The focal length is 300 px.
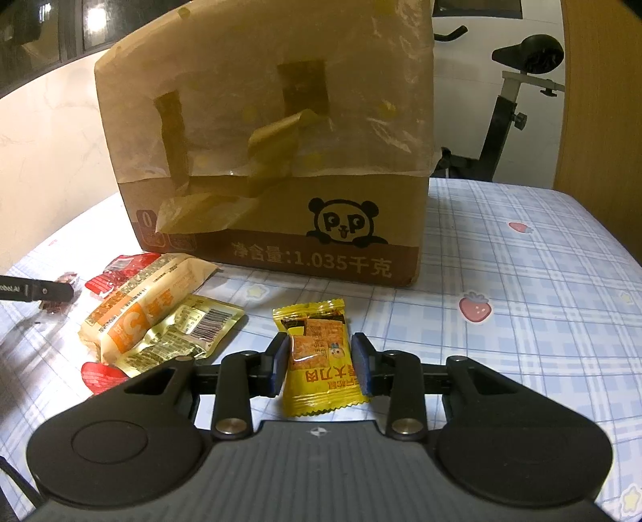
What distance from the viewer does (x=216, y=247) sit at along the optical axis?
0.827ft

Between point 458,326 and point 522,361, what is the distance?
0.163ft

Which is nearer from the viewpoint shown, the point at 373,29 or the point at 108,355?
the point at 373,29

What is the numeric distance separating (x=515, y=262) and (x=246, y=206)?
0.225 meters

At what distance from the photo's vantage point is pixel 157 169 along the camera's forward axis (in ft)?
0.731

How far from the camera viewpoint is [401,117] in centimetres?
14.6

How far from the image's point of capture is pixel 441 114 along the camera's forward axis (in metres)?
1.078

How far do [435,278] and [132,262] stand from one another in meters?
0.296

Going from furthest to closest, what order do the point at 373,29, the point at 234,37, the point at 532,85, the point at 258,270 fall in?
the point at 532,85, the point at 258,270, the point at 234,37, the point at 373,29

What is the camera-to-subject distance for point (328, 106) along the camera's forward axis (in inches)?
6.07

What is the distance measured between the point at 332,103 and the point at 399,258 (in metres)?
0.110

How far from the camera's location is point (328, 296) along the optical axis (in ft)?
0.704

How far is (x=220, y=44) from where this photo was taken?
145 millimetres

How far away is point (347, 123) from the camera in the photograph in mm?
157

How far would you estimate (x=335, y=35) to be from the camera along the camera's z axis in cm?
12.7

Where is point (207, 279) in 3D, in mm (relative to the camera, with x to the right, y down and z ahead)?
(-95, 10, 245)

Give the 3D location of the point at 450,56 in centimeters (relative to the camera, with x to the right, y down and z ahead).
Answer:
(53.4, -84.9, 89.5)

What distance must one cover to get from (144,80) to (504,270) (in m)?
0.334

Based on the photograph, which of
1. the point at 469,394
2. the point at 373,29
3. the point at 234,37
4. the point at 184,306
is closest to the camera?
the point at 469,394

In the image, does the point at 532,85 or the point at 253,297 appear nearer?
the point at 253,297

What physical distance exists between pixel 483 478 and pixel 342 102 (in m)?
0.174

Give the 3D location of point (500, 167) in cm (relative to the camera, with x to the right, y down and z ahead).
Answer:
(68.9, -38.0, 93.8)

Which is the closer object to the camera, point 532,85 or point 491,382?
point 491,382
